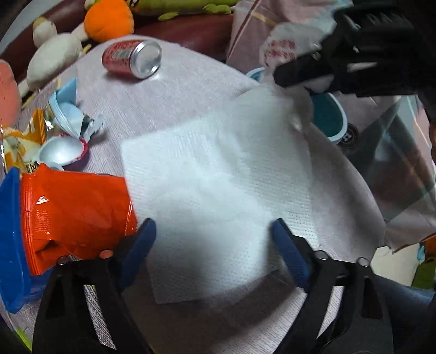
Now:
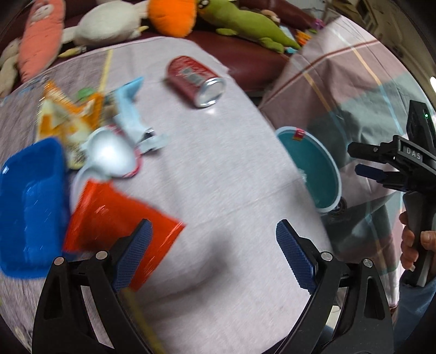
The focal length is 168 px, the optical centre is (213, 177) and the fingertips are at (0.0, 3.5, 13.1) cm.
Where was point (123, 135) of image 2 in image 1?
[69, 135]
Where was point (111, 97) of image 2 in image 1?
[48, 108]
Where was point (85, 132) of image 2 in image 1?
[36, 148]
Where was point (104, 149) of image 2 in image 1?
[53, 153]
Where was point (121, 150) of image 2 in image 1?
[69, 147]
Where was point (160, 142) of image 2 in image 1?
[97, 123]
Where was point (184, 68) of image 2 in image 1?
[115, 52]
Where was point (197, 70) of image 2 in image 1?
[127, 46]
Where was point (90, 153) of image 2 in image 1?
[41, 161]
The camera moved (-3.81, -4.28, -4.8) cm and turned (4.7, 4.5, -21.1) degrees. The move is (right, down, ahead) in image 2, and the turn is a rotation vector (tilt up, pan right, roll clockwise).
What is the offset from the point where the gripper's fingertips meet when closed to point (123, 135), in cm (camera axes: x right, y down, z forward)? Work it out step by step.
Match in image 1: (69, 135)
Lens distortion: too large to triangulate
Depth ~ 16.6 cm
Right of the camera ~ -10.1 cm
Down from the camera ~ -4.7 cm
From the fingertips = (right, down, depth) - fingertips = (-10.1, -4.7, 16.6) - (0.0, 3.5, 13.1) = (-10.1, -8.2, 3.5) cm
If I closed now, would that point be between the fingertips? no
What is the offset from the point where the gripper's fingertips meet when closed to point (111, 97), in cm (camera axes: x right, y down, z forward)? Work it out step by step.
Match in image 1: (48, 108)
Lens distortion: too large to triangulate
Depth ~ 14.5 cm
Right of the camera ~ -11.3 cm
Down from the camera ~ -8.8 cm
From the fingertips = (right, down, depth) - fingertips = (-11.3, -8.8, 14.5) - (0.0, 3.5, 13.1) = (-11.3, -12.3, 1.4) cm
If I closed now, would that point be between the fingertips? no
